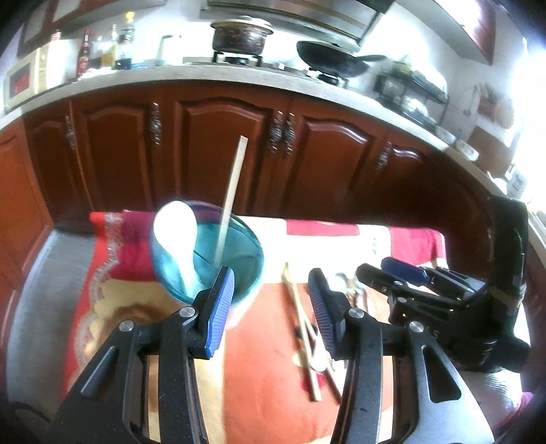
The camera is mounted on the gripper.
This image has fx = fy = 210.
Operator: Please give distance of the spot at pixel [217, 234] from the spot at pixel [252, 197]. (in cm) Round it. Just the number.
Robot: 57
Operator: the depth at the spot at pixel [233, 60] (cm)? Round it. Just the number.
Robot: 64
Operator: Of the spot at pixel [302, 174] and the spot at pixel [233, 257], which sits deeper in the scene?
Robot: spot at pixel [302, 174]
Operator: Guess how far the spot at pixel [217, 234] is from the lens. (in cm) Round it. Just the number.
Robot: 25
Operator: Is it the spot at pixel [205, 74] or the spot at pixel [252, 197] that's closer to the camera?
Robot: spot at pixel [205, 74]
